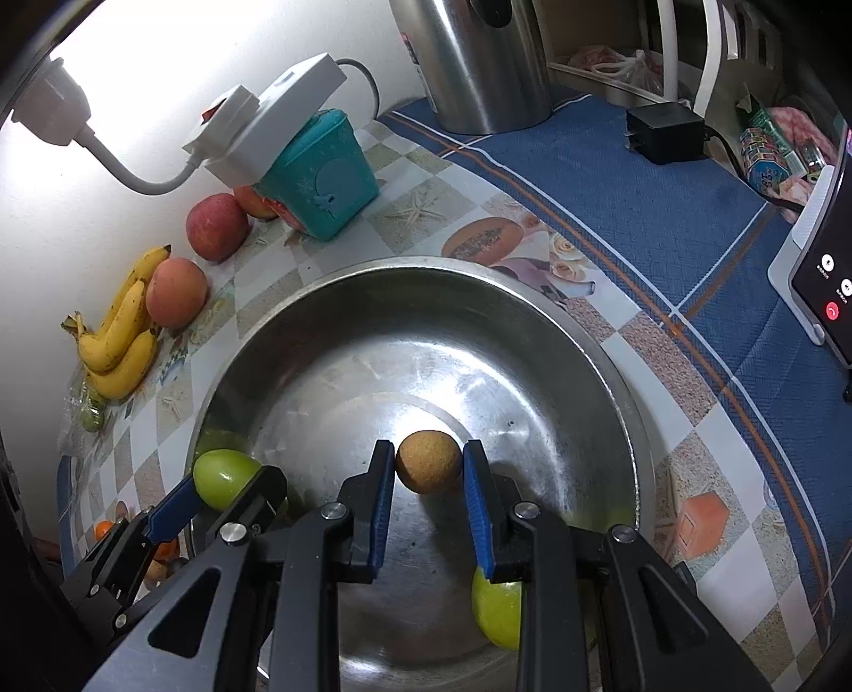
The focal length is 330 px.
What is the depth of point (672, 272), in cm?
14.1
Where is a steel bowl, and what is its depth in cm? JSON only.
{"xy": [388, 349], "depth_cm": 17.6}
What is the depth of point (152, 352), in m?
0.269
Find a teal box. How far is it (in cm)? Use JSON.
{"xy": [320, 181], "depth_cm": 19.8}
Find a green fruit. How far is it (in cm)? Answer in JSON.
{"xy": [220, 471], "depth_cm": 13.5}
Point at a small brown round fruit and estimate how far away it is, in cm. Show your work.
Position in the image: (430, 455)
Opposite edges: (428, 430), (428, 493)
Apparent span = 493 − 430 = 63 px
Real span ≈ 2.3 cm
Distance from the camera = focal length × real span ÷ apparent span = 330 × 2.3 ÷ 63 = 12.0 cm
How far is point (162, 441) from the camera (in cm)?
21.9
